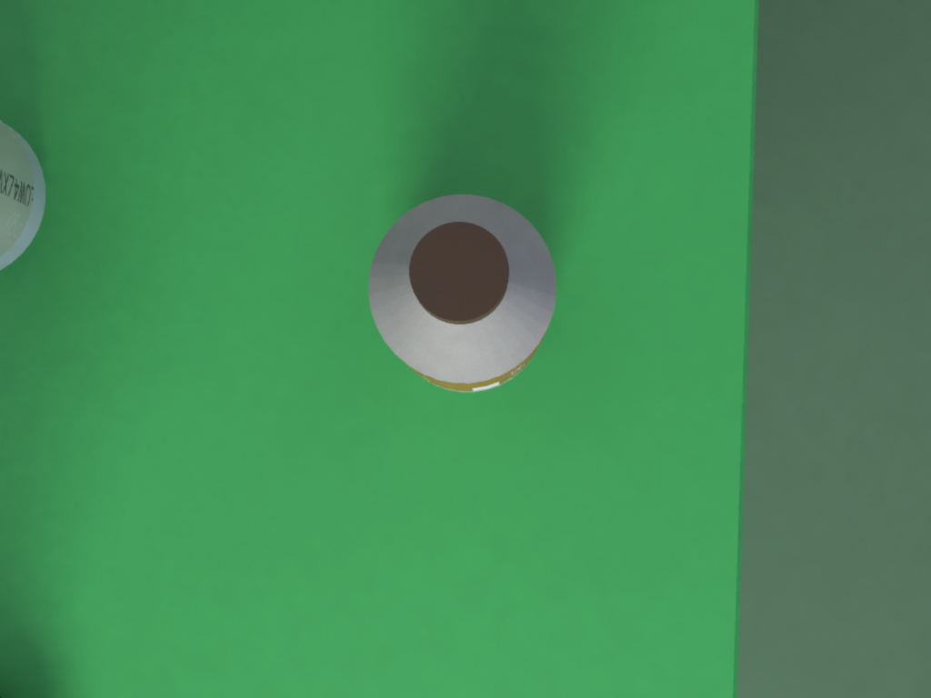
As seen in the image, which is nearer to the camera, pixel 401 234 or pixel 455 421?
pixel 401 234

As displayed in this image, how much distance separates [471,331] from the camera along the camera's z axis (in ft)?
1.441

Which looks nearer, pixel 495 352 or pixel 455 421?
pixel 495 352

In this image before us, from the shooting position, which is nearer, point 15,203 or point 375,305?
point 375,305

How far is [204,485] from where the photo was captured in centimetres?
56.4

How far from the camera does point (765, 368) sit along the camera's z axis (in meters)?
1.171

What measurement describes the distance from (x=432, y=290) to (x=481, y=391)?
0.494 ft

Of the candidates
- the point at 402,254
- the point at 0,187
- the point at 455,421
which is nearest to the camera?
the point at 402,254

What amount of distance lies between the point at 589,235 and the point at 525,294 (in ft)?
0.421

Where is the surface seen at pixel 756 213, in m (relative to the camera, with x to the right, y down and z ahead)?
(0.246, -0.115, 1.180)

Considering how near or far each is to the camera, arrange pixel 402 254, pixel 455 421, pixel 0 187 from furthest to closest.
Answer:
1. pixel 455 421
2. pixel 0 187
3. pixel 402 254

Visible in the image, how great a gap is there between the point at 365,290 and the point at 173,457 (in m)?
0.103

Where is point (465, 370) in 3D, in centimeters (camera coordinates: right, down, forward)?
(0.0, 0.7, 45.6)

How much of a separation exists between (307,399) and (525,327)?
14.3 cm

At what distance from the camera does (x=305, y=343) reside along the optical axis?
1.859 feet

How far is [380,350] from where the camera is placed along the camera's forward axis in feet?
1.857

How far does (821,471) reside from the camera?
116.5 centimetres

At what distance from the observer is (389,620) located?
559mm

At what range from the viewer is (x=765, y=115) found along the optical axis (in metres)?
1.185

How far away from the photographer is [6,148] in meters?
0.532

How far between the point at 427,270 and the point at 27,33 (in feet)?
0.838

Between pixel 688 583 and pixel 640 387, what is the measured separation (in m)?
0.081

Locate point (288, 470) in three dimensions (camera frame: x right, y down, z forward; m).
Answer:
(-0.071, 0.049, 0.563)
